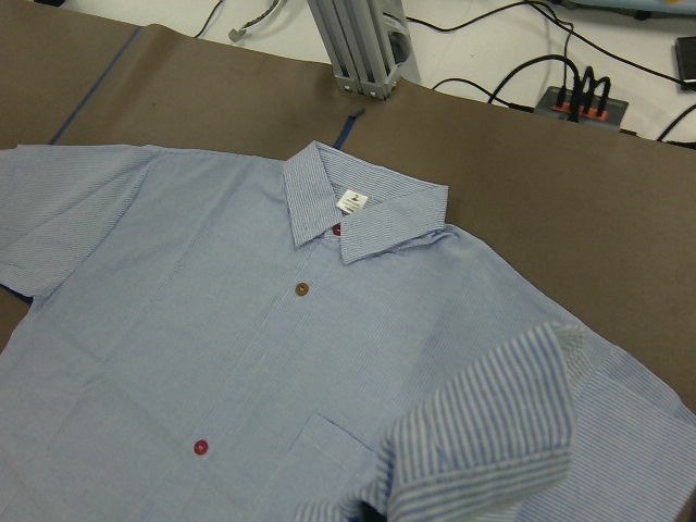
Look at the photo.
(1) Give me the depth of point (358, 426).
Solution: 41.6 cm or so.
(2) how far away is point (597, 189) from the camera in this shot
Solution: Roughly 45.4 cm.
(3) In terms of distance from the camera, does point (525, 473) exceed point (561, 212)?
Solution: no
(4) Depth order question: does point (318, 485) come after point (369, 90) going away from the camera?
Solution: no
(5) Any idea how far point (79, 150) is from point (358, 426)?
Solution: About 51.7 cm apart.
(6) Kindly provide the distance between point (318, 485) and point (597, 189).
Solution: Looks like 35.2 cm.
(7) Quick one: depth of point (79, 150)?
Solution: Its depth is about 65.8 cm.
